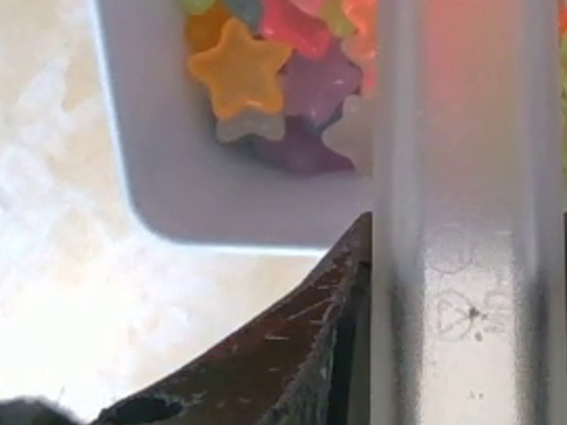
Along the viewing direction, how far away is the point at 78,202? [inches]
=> Maybe 10.2 in.
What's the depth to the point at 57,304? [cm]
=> Maybe 27.5 cm.
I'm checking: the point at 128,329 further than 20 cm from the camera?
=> yes
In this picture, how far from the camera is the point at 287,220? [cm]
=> Somewhere near 19.2 cm.
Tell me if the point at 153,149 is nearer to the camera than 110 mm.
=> no
